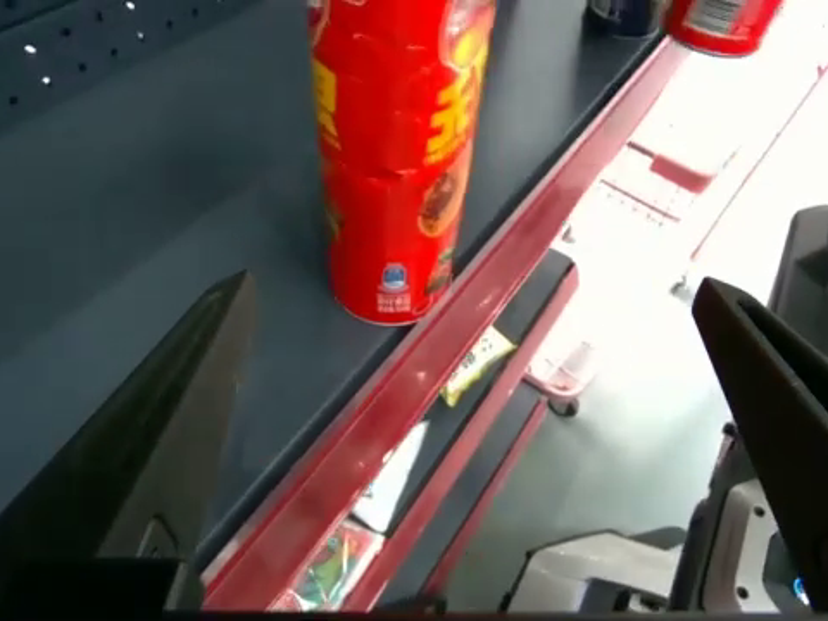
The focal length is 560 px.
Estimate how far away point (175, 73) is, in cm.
40.1
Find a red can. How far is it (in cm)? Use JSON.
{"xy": [397, 49], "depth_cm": 18.6}
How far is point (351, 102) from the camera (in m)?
0.204
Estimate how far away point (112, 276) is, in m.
0.295
